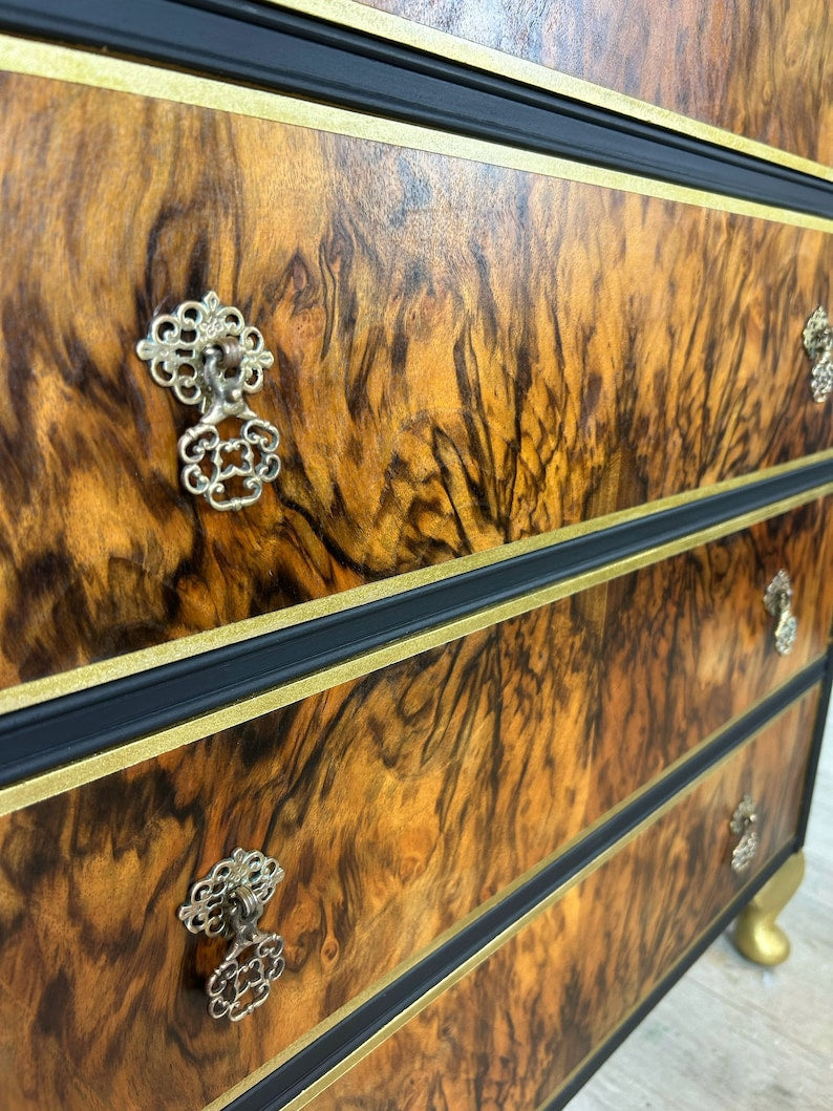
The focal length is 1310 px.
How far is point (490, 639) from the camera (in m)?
0.704
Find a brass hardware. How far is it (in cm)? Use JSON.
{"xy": [218, 391], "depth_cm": 55.9}
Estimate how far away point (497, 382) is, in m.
0.666
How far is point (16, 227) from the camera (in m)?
0.516
